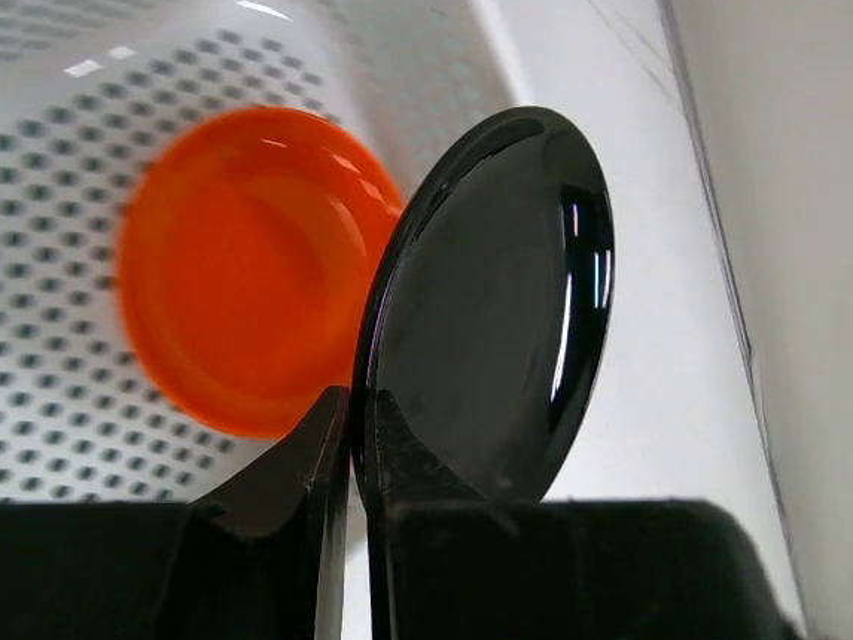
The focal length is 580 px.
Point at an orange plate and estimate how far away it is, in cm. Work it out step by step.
Location: (262, 219)
Edges: (200, 420), (294, 111)
Apparent size = √((294 − 200)² + (420 − 111)²) = 323 px
Actual size ≈ 14.4 cm
Distance from the camera = focal length × actual size ÷ apparent size = 580 × 14.4 ÷ 323 = 25.9 cm
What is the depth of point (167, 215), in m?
0.24
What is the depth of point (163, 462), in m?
0.27
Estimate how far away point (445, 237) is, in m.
0.16
